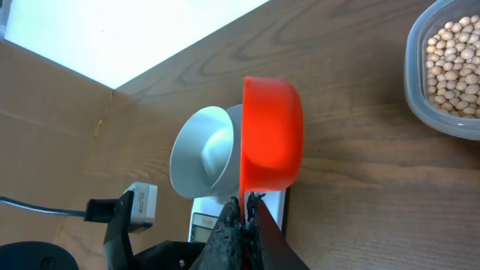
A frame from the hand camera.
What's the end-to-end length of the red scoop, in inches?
About 1.8 inches.
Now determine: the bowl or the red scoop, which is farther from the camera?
The bowl.
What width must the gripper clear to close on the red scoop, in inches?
About 0.9 inches.
